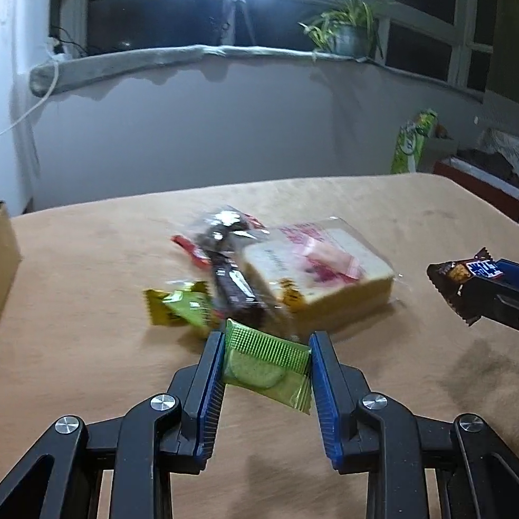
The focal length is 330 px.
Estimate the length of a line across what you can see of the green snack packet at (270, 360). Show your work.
Physical size ≈ 2.1 cm
Endpoints: (259, 394), (278, 337)
Apparent size = √((278 - 259)² + (394 - 337)²) = 60 px
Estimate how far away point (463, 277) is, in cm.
14.4
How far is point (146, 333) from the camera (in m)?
0.209
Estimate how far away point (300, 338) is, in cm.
20.5
